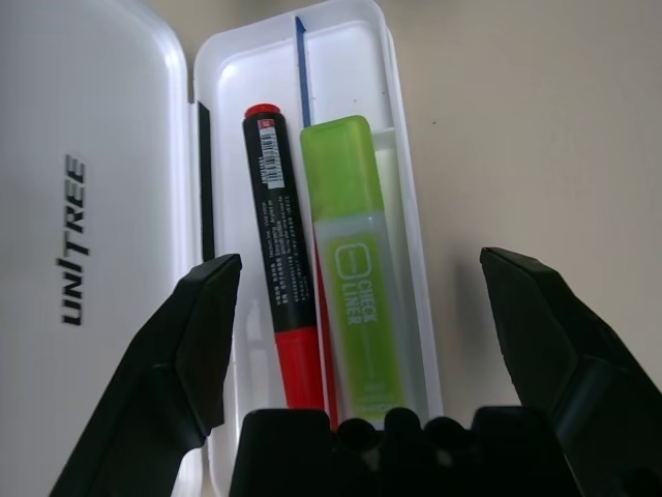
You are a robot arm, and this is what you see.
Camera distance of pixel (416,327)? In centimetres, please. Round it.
15 cm
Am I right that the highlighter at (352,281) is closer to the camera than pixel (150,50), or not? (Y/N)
Y
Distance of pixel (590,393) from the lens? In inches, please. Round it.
3 in
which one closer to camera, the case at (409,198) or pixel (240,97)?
The case at (409,198)
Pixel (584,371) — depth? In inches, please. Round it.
3 in
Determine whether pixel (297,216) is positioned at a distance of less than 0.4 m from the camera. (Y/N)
Y
